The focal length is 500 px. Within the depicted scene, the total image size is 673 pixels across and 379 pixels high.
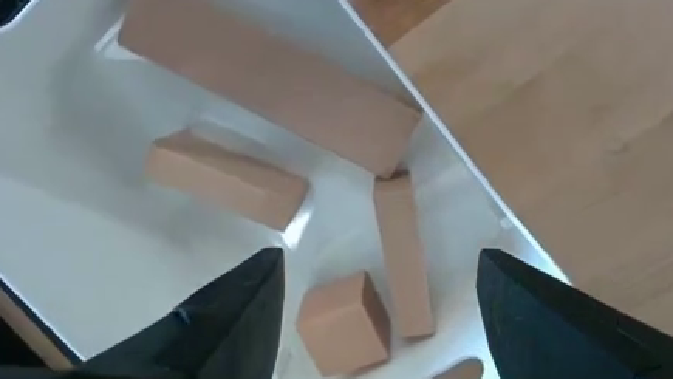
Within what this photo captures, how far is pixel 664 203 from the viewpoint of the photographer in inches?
8.04

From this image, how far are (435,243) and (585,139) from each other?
0.075 m

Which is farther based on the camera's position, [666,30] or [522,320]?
[666,30]

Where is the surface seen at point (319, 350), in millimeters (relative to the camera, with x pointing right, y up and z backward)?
(-7, -67, -209)

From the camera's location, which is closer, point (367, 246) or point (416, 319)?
point (416, 319)

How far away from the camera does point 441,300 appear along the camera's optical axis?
222 mm

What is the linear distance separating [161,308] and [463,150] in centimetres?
13.9

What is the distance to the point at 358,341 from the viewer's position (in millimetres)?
203

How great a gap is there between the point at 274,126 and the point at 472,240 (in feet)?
0.325

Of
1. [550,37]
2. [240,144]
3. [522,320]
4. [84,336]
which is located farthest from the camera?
[240,144]

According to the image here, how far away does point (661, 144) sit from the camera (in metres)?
0.198

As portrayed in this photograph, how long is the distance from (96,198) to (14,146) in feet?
0.123

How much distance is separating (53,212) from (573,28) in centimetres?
21.2

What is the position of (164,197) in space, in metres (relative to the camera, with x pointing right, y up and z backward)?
(-0.079, -0.004, -0.231)

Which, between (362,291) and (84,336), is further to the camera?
(362,291)

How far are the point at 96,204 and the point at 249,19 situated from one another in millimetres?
103

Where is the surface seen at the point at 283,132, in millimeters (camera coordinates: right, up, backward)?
(-23, 25, -216)

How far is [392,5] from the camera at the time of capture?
0.198m

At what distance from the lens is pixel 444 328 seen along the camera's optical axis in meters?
0.199

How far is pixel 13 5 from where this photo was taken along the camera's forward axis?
16.8 centimetres

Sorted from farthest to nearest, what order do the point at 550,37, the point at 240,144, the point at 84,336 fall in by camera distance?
the point at 240,144
the point at 550,37
the point at 84,336

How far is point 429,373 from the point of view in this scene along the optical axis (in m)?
0.183

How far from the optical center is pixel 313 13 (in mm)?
201
